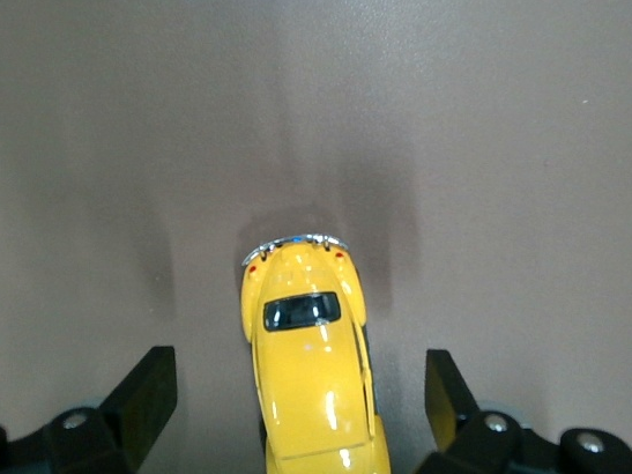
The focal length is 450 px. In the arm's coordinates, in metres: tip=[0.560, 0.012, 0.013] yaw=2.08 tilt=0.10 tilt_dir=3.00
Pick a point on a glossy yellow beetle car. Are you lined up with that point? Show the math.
Glossy yellow beetle car: at (314, 383)
Spot straight below the gripper: (305, 361)
Gap right in the picture ≈ 0.003 m
Gap up in the picture ≈ -0.001 m
Picture right, in the arm's axes = (cos(yaw), sin(yaw)) = (cos(2.08), sin(2.08)) = (-0.487, 0.873)
Picture up, in the arm's axes = (-sin(yaw), cos(yaw)) = (-0.873, -0.487)
Move = gap right × picture right + gap up × picture up = 0.003 × (-0.487, 0.873) + (-0.001) × (-0.873, -0.487) = (-0.001, 0.003) m
New position = tip + move = (0.560, 0.012) + (-0.001, 0.003) = (0.559, 0.015) m
Distance to move = √((-0.001)² + 0.003²) = 0.003 m
Lined up (within 0.02 m)? 0.003 < 0.02, so yes
